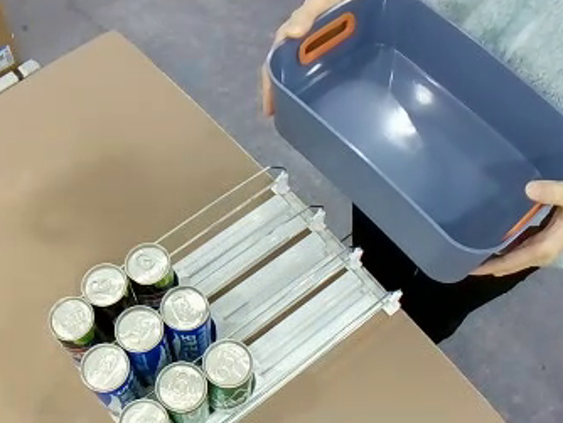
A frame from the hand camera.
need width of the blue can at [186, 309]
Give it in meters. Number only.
0.046
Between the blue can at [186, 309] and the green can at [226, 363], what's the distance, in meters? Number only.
0.072
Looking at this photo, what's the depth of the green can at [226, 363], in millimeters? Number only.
606
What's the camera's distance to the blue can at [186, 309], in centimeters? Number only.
63.0
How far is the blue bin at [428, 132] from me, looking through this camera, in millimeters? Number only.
624
